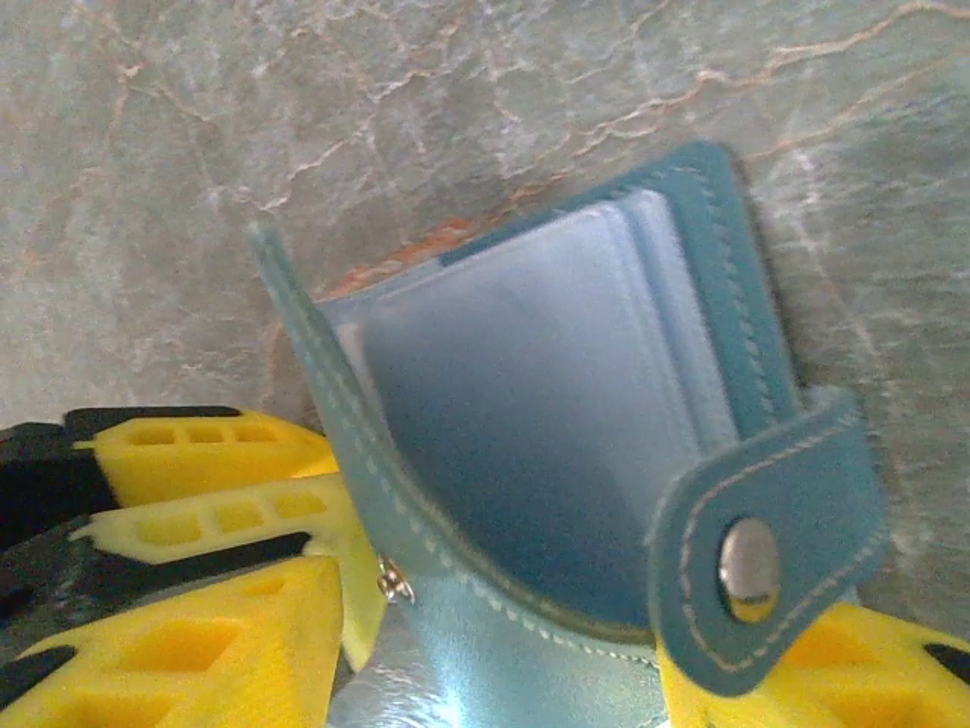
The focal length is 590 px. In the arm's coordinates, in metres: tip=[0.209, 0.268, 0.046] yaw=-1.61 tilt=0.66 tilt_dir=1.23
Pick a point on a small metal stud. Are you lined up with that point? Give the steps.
Small metal stud: pixel (749, 567)
Going straight down, the gripper lands at: (546, 537)
Gap right in the picture ~ 0.038 m
Gap up in the picture ~ 0.023 m (measured in the arm's xy plane; from this camera angle, the point appears below the landing spot)
Picture right, in the arm's axes = (cos(yaw), sin(yaw)) = (cos(-1.61), sin(-1.61)) = (-0.039, -0.999)
Picture up, in the arm's axes = (-sin(yaw), cos(yaw)) = (0.999, -0.039)
Move = gap right * picture right + gap up * picture up = 0.038 * (-0.039, -0.999) + 0.023 * (0.999, -0.039) = (0.021, -0.039) m
New position = tip + move = (0.209, 0.268) + (0.021, -0.039) = (0.230, 0.229) m
Length of the move = sqrt(0.021**2 + (-0.039)**2) = 0.044 m
Lined up (within 0.02 m)? 0.044 >= 0.02, so no
